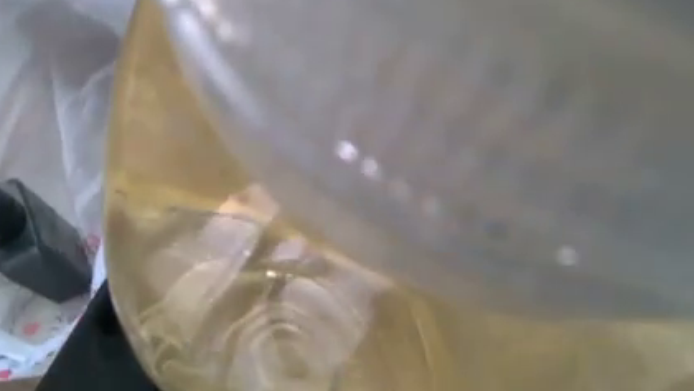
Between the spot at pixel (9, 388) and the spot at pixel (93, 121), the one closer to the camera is the spot at pixel (9, 388).
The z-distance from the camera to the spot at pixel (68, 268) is 0.368 m.
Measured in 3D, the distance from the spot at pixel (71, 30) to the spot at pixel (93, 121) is 0.082 m.
